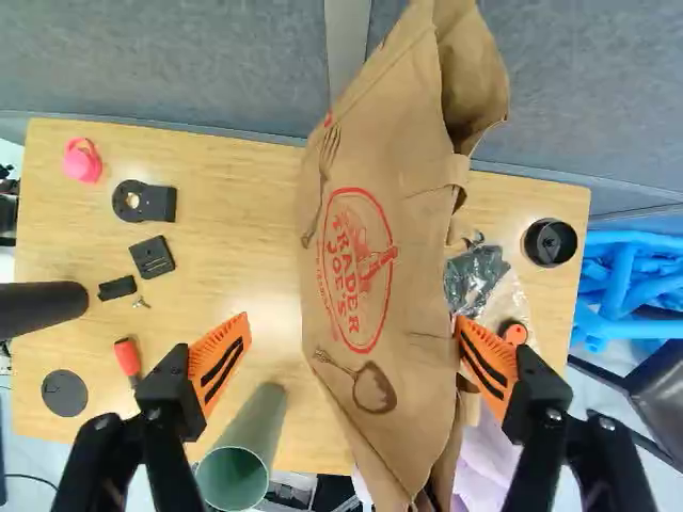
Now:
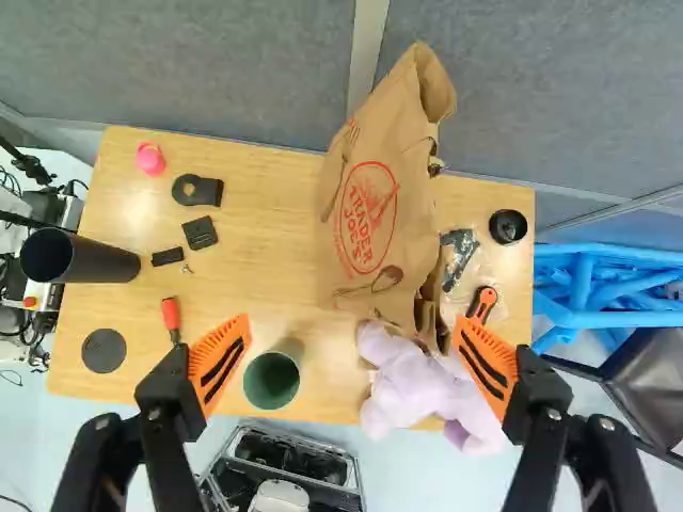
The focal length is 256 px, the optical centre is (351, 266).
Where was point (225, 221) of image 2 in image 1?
[183, 241]
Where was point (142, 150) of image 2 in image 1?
[72, 151]
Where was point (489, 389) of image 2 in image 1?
on the gripper
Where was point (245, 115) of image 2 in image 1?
[192, 97]
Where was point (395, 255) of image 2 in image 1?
[390, 356]
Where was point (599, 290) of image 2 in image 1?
[637, 286]
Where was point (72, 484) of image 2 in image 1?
on the gripper
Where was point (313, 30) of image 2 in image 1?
out of view
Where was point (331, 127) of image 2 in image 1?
[312, 110]
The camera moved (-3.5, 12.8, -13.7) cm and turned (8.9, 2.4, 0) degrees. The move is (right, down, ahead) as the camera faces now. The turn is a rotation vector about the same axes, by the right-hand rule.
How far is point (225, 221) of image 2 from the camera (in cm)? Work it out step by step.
Same point in image 1: (183, 241)
Lens distortion: small
Without the rotation = (183, 241) rotated by (-8.9, -2.4, 0) degrees = (168, 281)
Shift in y = 281 − 221 = 60 px
Pixels from centre = 281 − 266 = 15 px
Depth = (focal length × move down − pixels from centre × move ahead) ÷ shift = (256 × 12.8 − 15 × (-13.7)) ÷ 60 = (3276.8 − (-205.5)) ÷ 60 = 3482.3 ÷ 60 = 58.0 cm
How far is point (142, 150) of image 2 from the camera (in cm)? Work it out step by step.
Same point in image 1: (72, 151)
Lens distortion: too large to triangulate
Depth ≈ 55.9 cm
